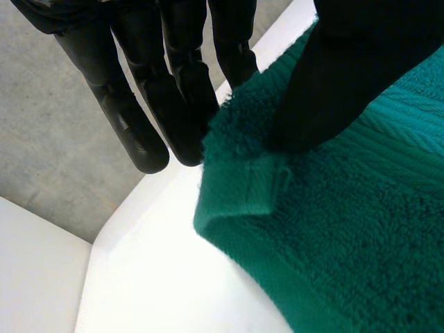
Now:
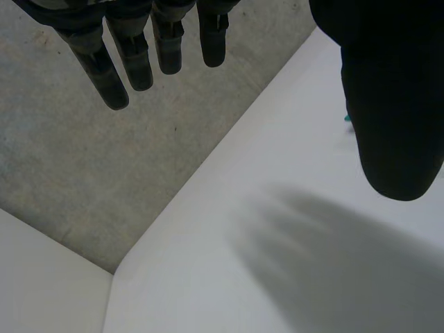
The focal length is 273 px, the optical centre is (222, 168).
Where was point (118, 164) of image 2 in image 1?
[93, 114]
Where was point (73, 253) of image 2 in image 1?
[42, 219]
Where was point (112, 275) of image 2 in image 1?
[90, 244]
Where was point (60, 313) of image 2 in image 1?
[22, 291]
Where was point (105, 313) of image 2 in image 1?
[81, 287]
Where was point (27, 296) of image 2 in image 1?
out of view
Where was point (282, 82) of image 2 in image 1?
[292, 17]
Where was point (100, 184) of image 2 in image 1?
[71, 139]
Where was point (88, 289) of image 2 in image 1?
[61, 261]
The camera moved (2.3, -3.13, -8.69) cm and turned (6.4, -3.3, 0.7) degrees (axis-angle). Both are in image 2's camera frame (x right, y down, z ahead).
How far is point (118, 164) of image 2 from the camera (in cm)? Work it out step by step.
In image 1: (93, 114)
Lens distortion: small
With the camera's turn undone = (93, 114) rotated by (-6.4, 3.3, -0.7) degrees = (113, 147)
Parallax in y = 147 - 164 = -17 px
Pixels from centre = 147 - 168 = -21 px
Depth = (focal length * move down - pixels from centre * move ahead) / parallax = (273 * (-3.13) - (-21) * (-8.69)) / (-17) = (-854.49 - 182.49) / (-17) = -1036.98 / (-17) = 61.0 cm
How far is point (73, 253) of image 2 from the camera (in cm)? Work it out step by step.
In image 1: (42, 219)
Lens distortion: small
With the camera's turn undone = (42, 219) rotated by (-6.4, 3.3, -0.7) degrees = (60, 251)
Parallax in x = 60 - 73 = -13 px
Pixels from centre = 60 - 222 = -162 px
Depth = (focal length * move right - pixels from centre * move ahead) / parallax = (273 * 2.3 - (-162) * (-8.69)) / (-13) = (627.9 - 1407.78) / (-13) = -779.88 / (-13) = 60.0 cm
